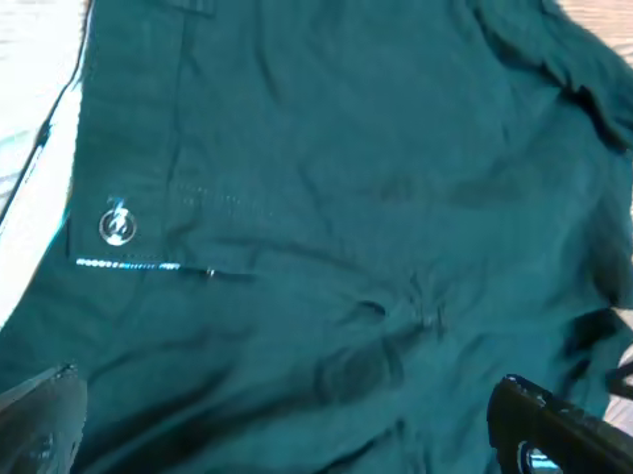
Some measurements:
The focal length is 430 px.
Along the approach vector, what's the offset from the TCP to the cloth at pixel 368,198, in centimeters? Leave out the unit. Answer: 18.5
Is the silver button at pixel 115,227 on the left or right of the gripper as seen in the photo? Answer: left
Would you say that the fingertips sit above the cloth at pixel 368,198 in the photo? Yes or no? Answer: No.
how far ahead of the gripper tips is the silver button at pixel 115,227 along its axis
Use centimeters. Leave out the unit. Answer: 11.1
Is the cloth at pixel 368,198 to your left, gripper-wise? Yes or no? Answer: No.
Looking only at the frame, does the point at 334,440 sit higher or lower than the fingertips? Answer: Lower.
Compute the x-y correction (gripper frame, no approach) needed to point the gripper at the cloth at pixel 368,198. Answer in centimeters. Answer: right by 4.9; down by 2.5
